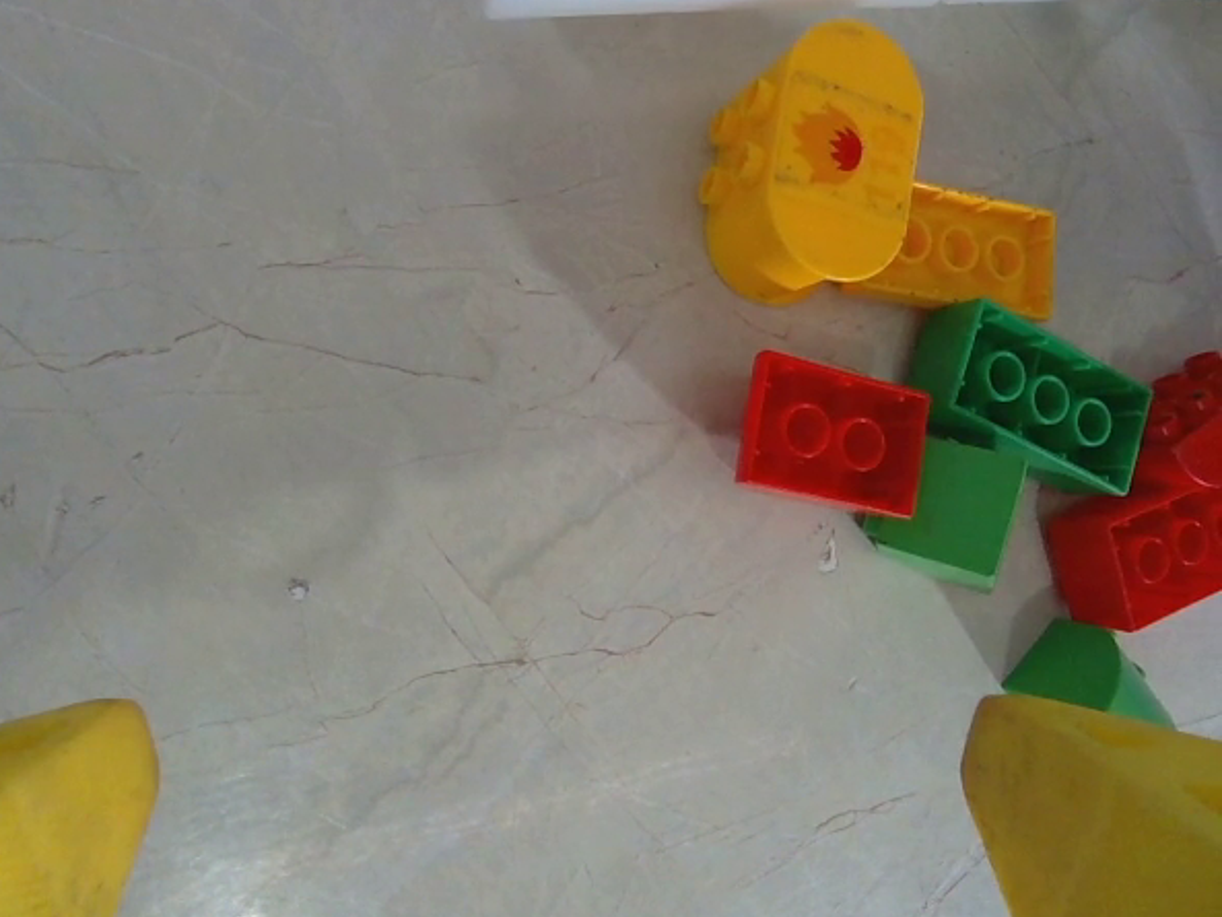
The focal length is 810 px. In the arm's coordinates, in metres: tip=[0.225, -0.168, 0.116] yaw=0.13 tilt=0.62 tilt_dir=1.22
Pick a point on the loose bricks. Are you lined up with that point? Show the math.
Loose bricks: pixel (1027, 382)
Where the gripper would land if lowered straight down: (418, 627)
Error right in the image ~ 0.158 m
Error up in the image ~ 0.060 m
Image right, in the arm's axes = (cos(yaw), sin(yaw)) = (cos(0.13), sin(0.13)) = (0.992, 0.130)
Image up, in the arm's axes = (-sin(yaw), cos(yaw)) = (-0.130, 0.992)
Move = error right * image right + error up * image up = 0.158 * (0.992, 0.130) + 0.060 * (-0.130, 0.992) = (0.149, 0.080) m
Target = tip + move = (0.225, -0.168) + (0.149, 0.080) = (0.374, -0.088) m
Distance to move = sqrt(0.149**2 + 0.080**2) = 0.169 m
Lined up (within 0.02 m)? 0.169 >= 0.02, so no
